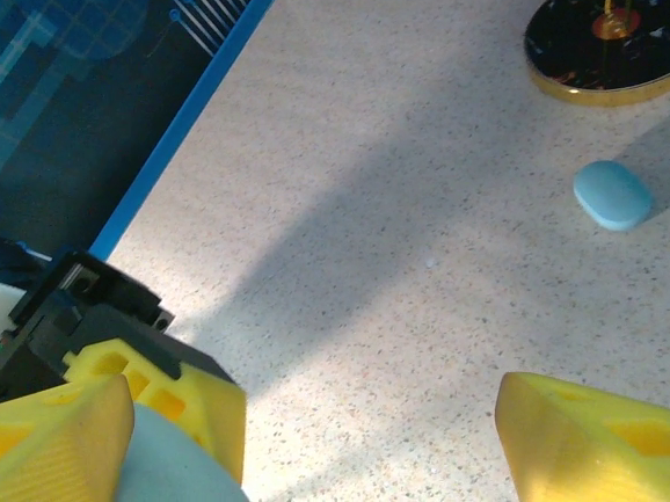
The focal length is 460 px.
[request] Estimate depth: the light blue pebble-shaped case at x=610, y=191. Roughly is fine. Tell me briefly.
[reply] Looks like 351 millimeters.
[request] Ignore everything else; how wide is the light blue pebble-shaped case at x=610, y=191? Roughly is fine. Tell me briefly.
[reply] My estimate is 59 millimeters.
